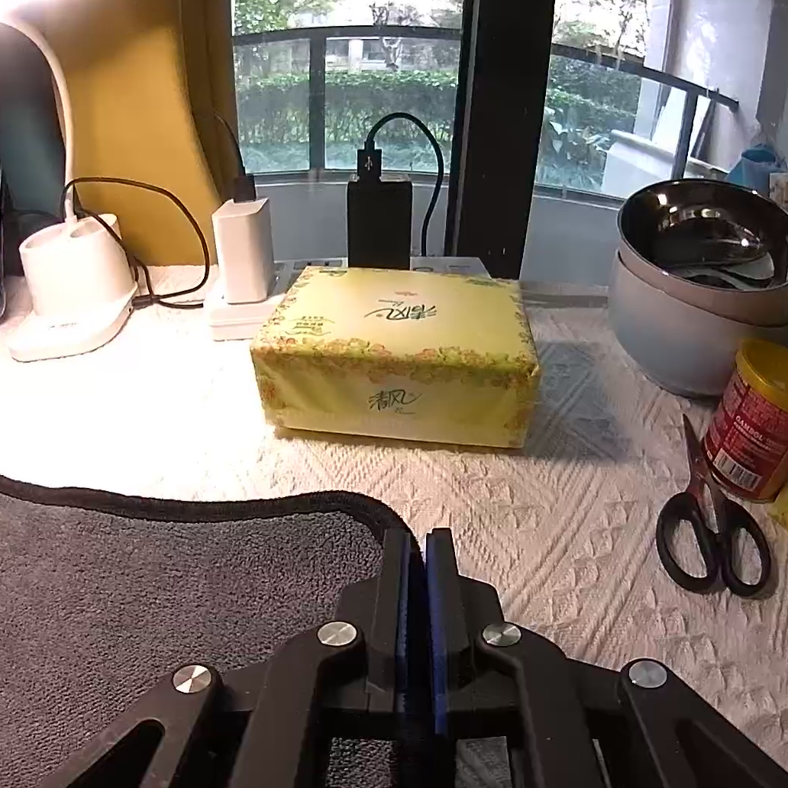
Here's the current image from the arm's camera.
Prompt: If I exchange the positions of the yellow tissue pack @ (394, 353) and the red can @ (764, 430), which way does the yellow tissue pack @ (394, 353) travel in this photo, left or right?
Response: Right.

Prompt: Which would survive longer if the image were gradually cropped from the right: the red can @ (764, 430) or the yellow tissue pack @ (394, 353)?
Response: The yellow tissue pack.

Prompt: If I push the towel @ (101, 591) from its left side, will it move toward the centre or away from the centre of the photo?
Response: Toward the centre.

